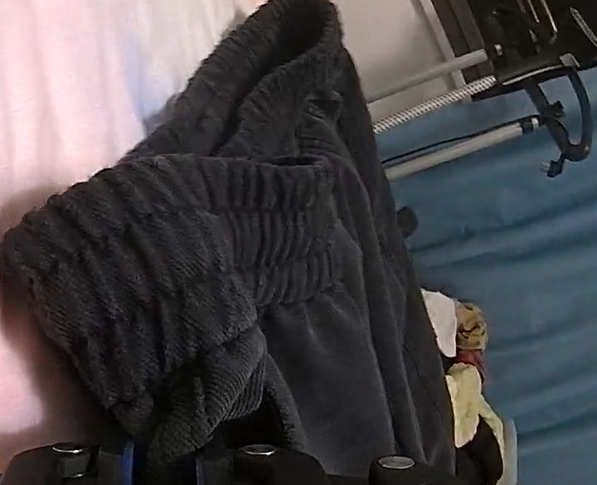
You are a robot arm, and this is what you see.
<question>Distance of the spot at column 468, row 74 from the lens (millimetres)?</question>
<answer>1359 millimetres</answer>
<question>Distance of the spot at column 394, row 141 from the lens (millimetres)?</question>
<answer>1461 millimetres</answer>
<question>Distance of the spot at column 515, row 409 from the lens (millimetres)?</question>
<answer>1757 millimetres</answer>
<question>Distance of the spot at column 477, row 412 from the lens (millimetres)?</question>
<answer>1368 millimetres</answer>
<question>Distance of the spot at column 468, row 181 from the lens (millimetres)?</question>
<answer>1596 millimetres</answer>
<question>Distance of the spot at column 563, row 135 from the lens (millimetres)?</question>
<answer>1200 millimetres</answer>
